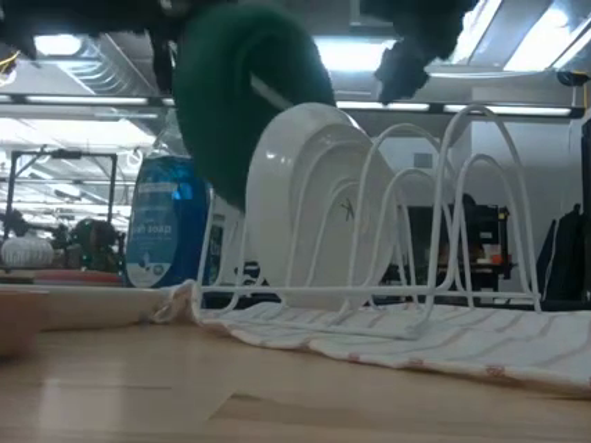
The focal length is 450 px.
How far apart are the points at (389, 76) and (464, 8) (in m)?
0.09
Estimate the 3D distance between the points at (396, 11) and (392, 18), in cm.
1.1
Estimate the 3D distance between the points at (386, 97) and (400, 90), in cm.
2.0
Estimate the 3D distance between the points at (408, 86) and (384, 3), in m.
0.09
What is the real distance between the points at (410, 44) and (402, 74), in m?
0.03
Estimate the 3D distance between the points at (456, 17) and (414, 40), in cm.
4.2
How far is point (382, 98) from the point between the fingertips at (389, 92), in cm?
1.9
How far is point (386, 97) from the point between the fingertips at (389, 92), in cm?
1.9
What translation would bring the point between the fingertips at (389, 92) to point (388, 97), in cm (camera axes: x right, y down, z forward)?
0.1, -0.1, 2.0
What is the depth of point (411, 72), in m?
0.43
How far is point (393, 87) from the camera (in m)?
0.47
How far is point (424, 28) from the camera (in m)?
0.44
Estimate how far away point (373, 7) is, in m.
0.48
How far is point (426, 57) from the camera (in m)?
0.43
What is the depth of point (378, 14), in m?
0.49
